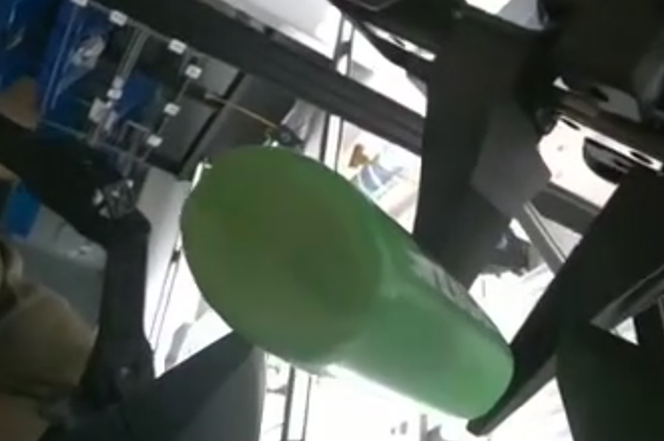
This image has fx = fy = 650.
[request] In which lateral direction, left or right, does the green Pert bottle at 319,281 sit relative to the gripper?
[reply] For the green Pert bottle at 319,281, it's left.
